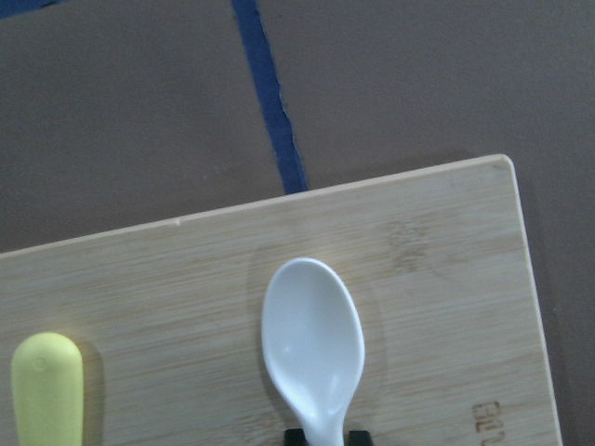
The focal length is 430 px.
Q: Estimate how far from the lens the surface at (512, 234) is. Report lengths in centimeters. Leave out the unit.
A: 15.1
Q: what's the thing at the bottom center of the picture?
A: a white spoon
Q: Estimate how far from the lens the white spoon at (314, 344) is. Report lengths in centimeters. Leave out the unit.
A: 14.6
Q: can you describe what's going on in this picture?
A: a white spoon is lying on a light wooden board, with a rounded pale yellow object partly visible at the lower left. the board sits on a dark grey surface with a strip of blue tape running up from its top edge.
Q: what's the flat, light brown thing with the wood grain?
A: it's a wooden board, like a cutting board.
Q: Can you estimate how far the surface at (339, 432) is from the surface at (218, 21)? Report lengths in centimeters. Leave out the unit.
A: 15.3
